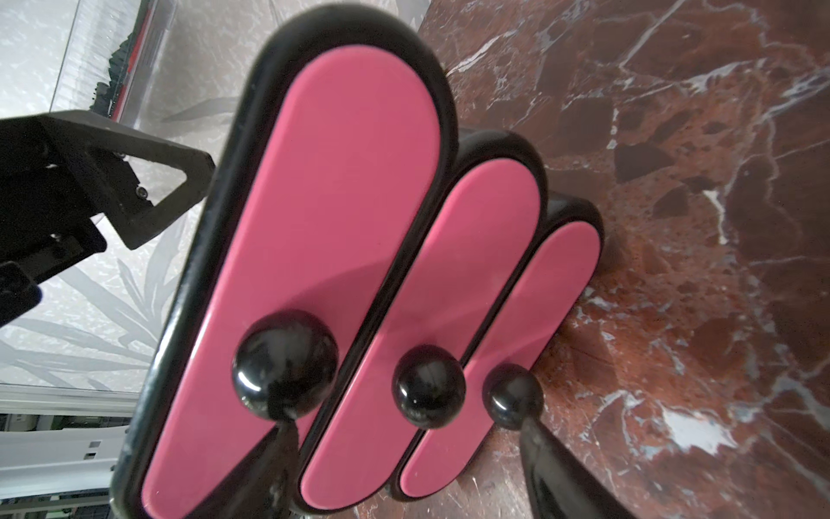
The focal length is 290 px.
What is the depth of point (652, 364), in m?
0.14
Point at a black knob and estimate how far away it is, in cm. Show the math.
Position in the image: (428, 381)
Endpoints: (402, 413), (455, 359)
Size in the image = √((455 - 402)² + (413 - 359)²) = 76 px
Physical size ≈ 2.8 cm
Depth = focal length × physical size / size in the image = 290 × 2.8 / 76 = 10.7 cm
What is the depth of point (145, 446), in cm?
9.2
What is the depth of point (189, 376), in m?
0.09
